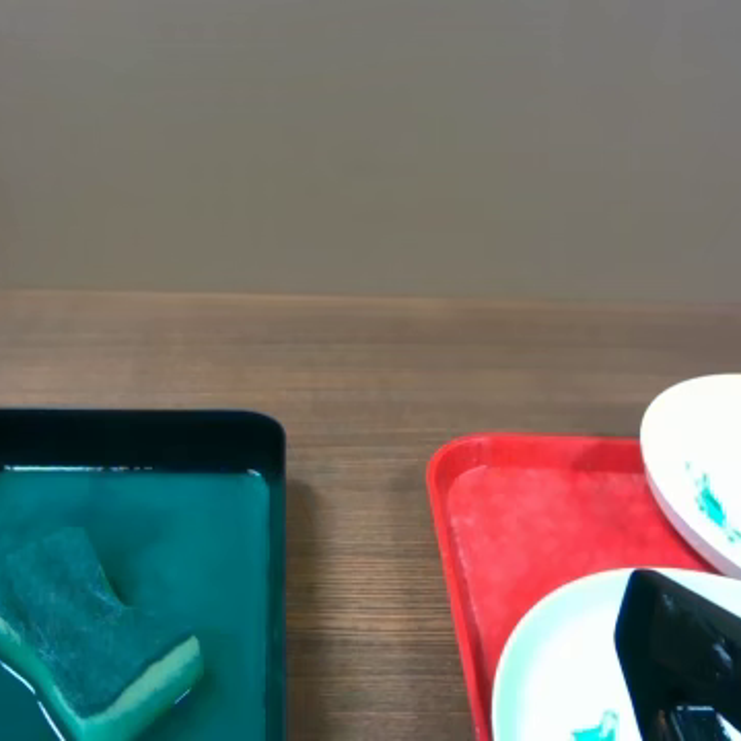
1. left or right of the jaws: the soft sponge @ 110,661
Left.
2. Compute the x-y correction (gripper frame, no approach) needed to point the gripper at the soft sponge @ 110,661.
Left by 0.064 m; down by 0.127 m.
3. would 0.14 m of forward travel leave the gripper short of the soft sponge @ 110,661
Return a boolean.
False
